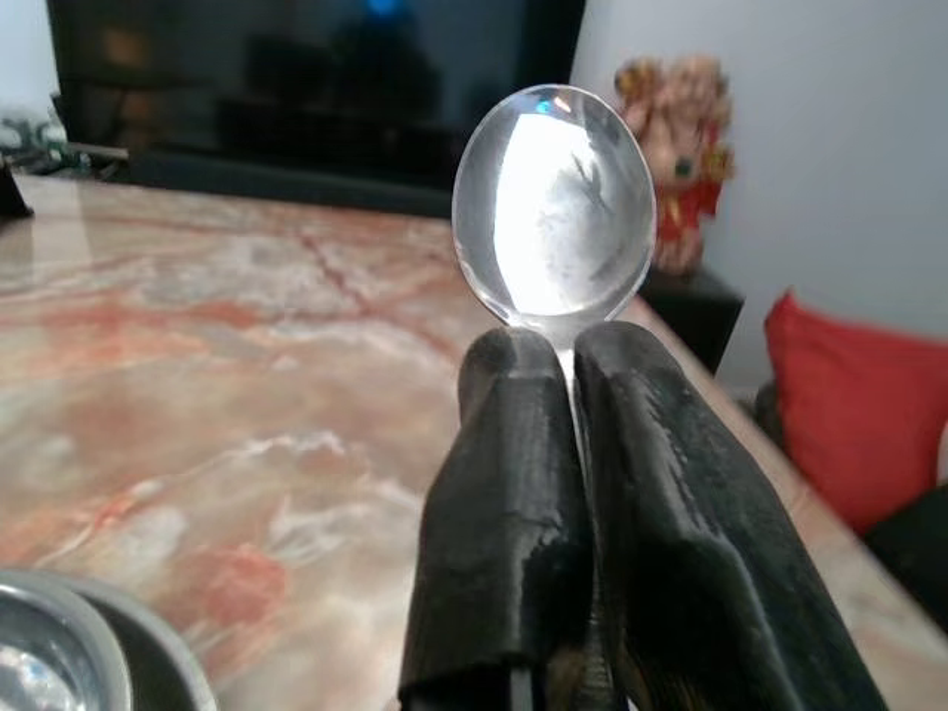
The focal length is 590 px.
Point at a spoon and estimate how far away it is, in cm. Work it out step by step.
Position in the image: (556, 205)
Opposite edges: (453, 195), (639, 284)
Span in the image = sqrt((639 - 453)^2 + (284 - 195)^2) = 206 px
Real span: about 4.2 cm
Depth = focal length * real span / span in the image = 590 * 4.2 / 206 = 12.0 cm
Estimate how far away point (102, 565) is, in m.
0.262
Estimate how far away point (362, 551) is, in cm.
29.1
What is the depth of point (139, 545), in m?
0.273
